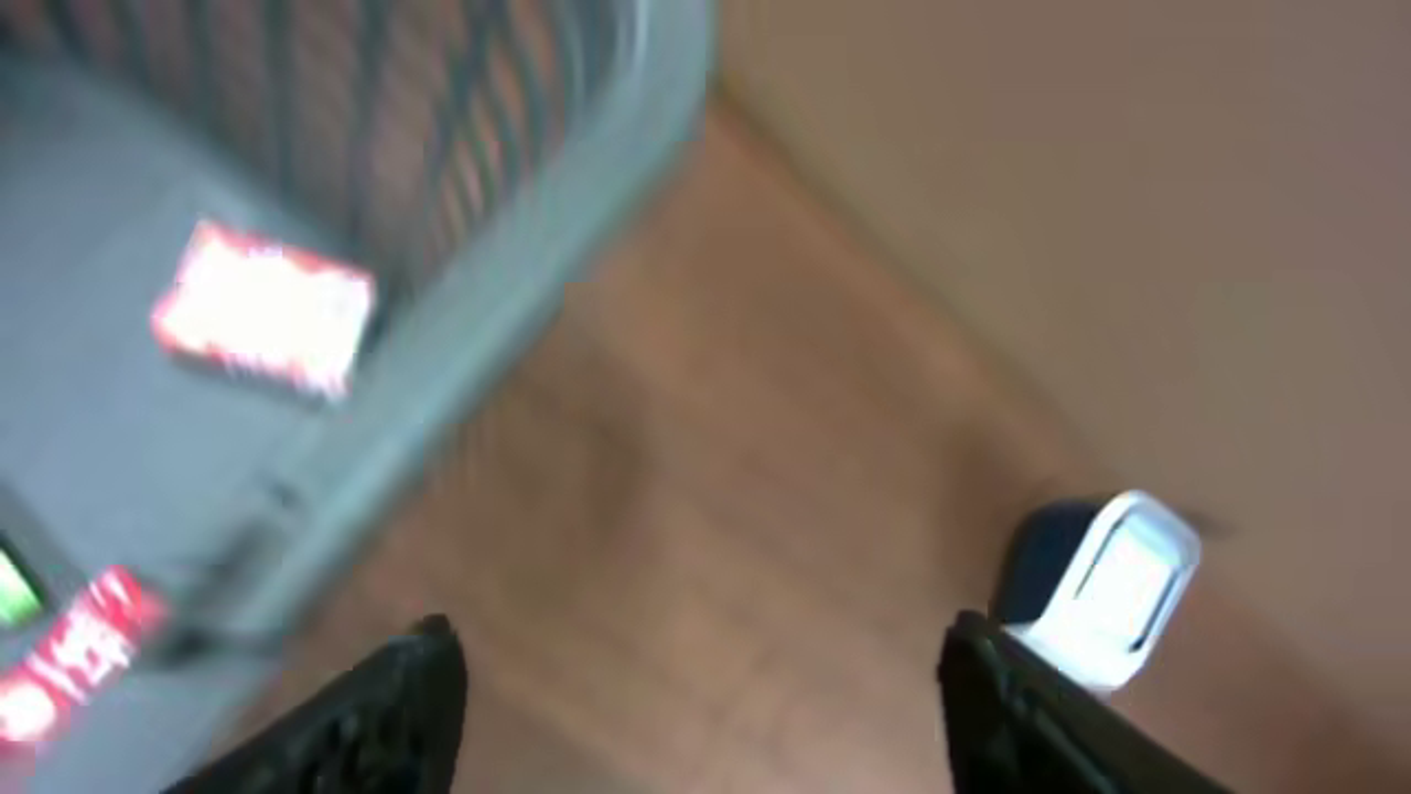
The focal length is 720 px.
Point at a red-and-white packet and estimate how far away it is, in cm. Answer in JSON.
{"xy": [265, 312], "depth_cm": 31.6}
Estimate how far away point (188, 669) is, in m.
0.098
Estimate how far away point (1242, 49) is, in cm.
31.5
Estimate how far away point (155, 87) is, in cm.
31.5
